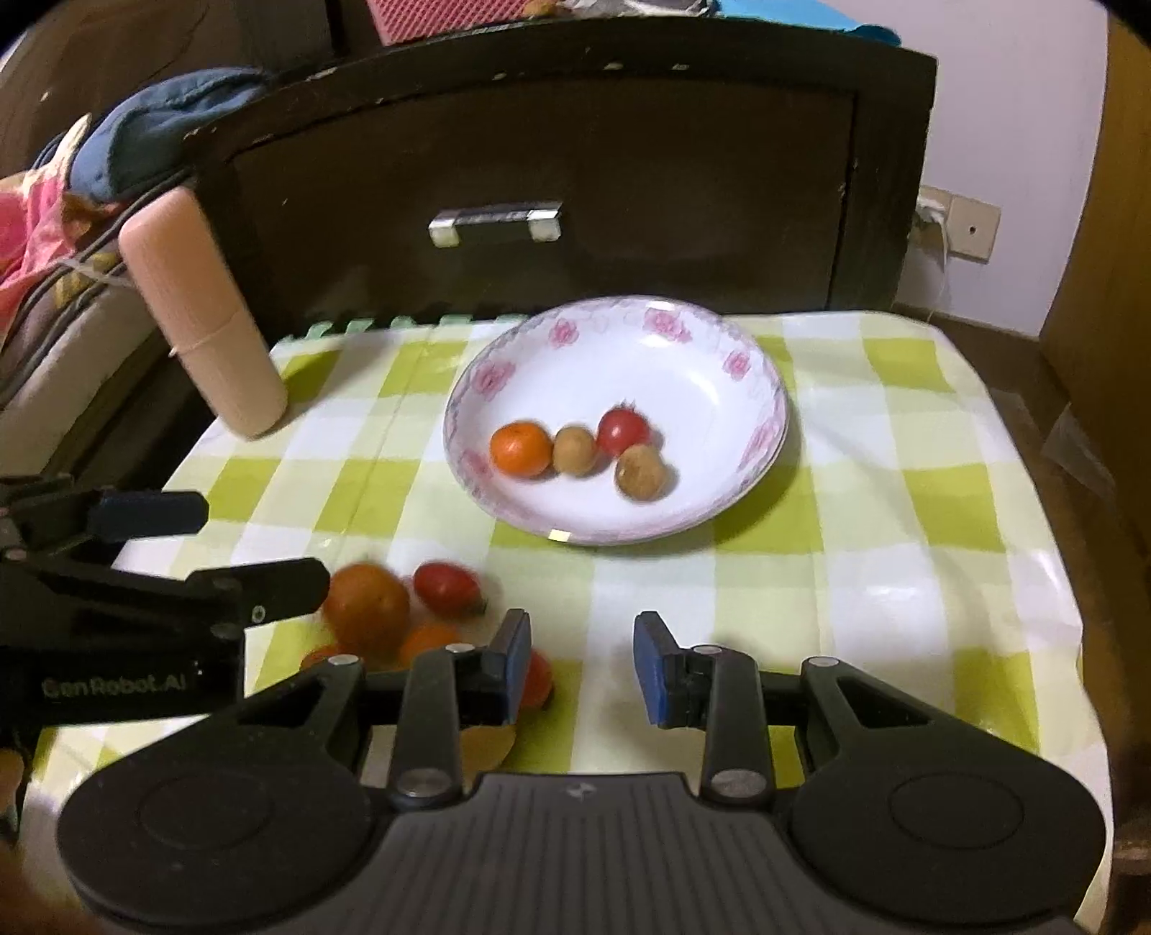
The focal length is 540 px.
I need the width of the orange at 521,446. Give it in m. It measures about 0.033 m.
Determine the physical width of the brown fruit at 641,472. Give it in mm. About 26 mm.
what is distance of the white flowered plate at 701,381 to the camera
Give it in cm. The depth is 31.0 cm.
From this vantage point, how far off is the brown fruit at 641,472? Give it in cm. 25.2 cm from the camera.
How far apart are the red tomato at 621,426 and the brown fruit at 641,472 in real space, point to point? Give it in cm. Looks like 3.2 cm.
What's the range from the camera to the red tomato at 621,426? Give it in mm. I'd say 271 mm.
